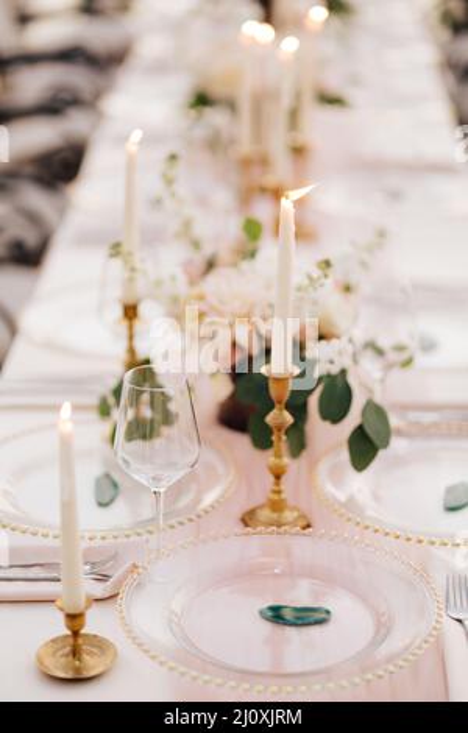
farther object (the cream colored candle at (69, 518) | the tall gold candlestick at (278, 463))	The tall gold candlestick
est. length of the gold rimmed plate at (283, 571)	0.34 m
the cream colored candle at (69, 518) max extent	0.20 m
